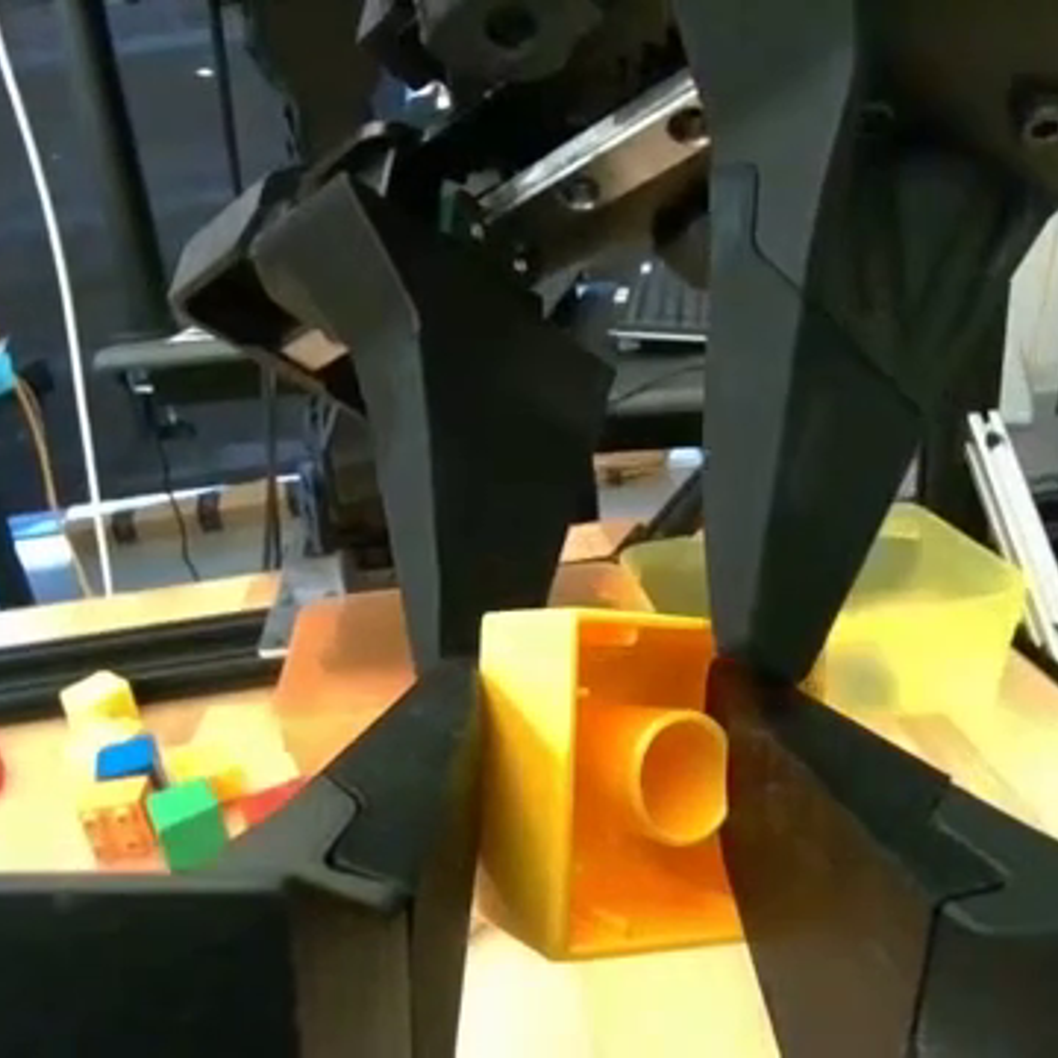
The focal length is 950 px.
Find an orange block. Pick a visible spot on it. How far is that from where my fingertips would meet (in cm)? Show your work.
Where the fingertips would meet: at (572, 705), depth ≈ 11.0 cm
Orange block: at (603, 762), depth ≈ 9.1 cm
Forward = object depth - fingertip depth = 9.1 - 11.0 = -1.9 cm
Right of the fingertips ≈ 0.1 cm
Down from the fingertips ≈ 0.2 cm
Straight-line distance = sqrt(forward^2 + right^2 + down^2) = sqrt((-1.9)^2 + 0.1^2 + 0.2^2) = 1.9 cm
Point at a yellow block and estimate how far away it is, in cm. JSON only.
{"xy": [101, 700], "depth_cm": 55.5}
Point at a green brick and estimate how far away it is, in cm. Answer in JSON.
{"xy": [186, 809], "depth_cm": 44.6}
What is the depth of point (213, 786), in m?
0.475
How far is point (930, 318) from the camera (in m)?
0.107
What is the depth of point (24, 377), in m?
2.167
